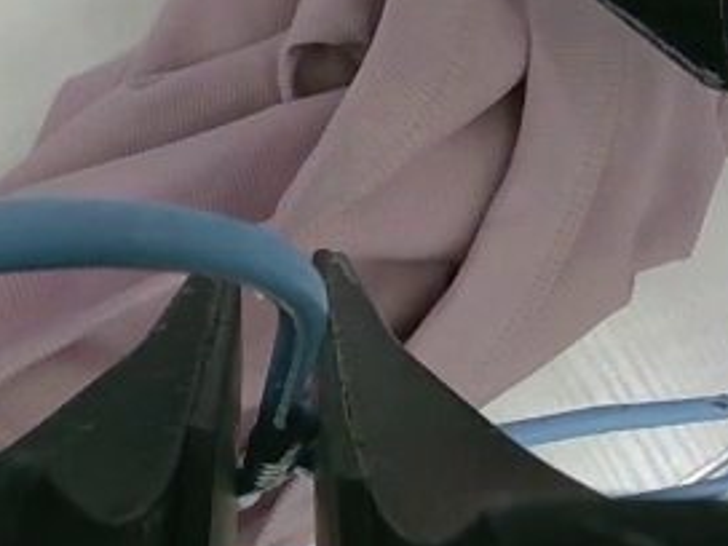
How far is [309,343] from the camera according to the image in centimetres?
11.8

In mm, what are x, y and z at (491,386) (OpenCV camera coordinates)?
(31, 27, 268)

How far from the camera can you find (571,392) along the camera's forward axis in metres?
0.307

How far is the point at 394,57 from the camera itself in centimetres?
23.9

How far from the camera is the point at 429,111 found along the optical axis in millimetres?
245

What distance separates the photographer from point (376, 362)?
0.344 ft

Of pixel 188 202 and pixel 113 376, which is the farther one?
pixel 188 202

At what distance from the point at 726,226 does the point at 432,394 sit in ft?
0.806

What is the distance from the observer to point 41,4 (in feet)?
0.953

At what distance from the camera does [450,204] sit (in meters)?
0.254

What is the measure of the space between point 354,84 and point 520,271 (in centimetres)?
6.0

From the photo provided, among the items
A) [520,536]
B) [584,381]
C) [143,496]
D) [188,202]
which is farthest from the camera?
[584,381]

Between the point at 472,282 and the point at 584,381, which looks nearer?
the point at 472,282

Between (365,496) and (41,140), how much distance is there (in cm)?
23.9

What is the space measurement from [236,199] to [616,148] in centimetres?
9.3

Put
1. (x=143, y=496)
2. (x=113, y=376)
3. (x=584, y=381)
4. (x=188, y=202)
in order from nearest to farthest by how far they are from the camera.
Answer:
1. (x=143, y=496)
2. (x=113, y=376)
3. (x=188, y=202)
4. (x=584, y=381)

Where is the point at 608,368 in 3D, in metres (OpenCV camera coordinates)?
(0.069, 0.026, 0.310)

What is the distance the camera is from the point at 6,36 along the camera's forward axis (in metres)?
0.288

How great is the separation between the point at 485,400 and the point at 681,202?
7.0 cm

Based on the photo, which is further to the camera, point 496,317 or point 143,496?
point 496,317

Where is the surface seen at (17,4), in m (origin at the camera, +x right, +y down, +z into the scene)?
(-0.100, -0.078, 0.289)

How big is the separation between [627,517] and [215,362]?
7.5cm

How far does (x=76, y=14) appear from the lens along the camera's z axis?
0.292 metres
